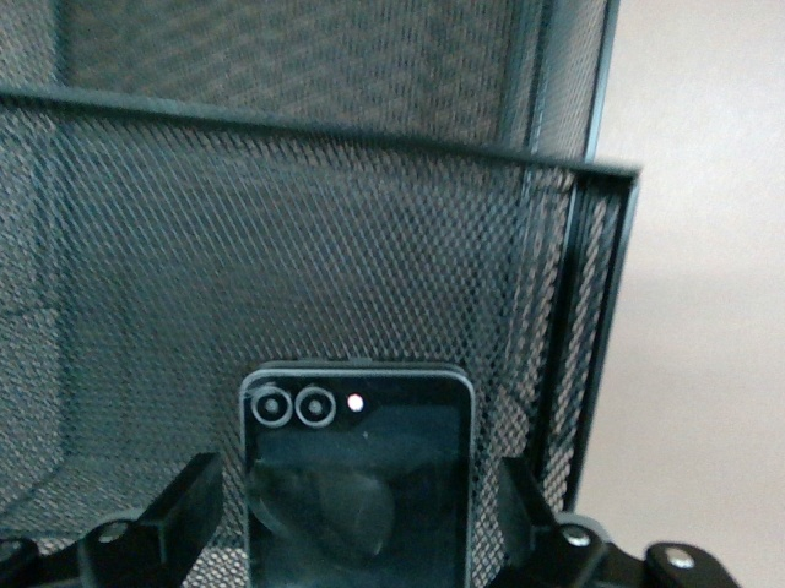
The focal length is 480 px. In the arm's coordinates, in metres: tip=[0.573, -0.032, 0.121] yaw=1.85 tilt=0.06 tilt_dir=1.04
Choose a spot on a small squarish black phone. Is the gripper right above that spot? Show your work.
Small squarish black phone: at (357, 478)
Spot straight below the gripper: (364, 468)
Offset right in the picture ≈ -0.001 m
Offset up in the picture ≈ 0.007 m (measured parallel to the ground, though from here the point appears below the landing spot)
Picture right, in the arm's axes = (cos(yaw), sin(yaw)) = (cos(1.85), sin(1.85)) = (-0.276, 0.961)
Picture up, in the arm's axes = (-sin(yaw), cos(yaw)) = (-0.961, -0.276)
Move = offset right * picture right + offset up * picture up = -0.001 * (-0.276, 0.961) + 0.007 * (-0.961, -0.276) = (-0.006, -0.003) m
Goal = tip + move = (0.573, -0.032) + (-0.006, -0.003) = (0.567, -0.035) m
Distance to move = sqrt((-0.006)^2 + (-0.003)^2) = 0.007 m
Lined up (within 0.02 m)? 0.007 < 0.02, so yes
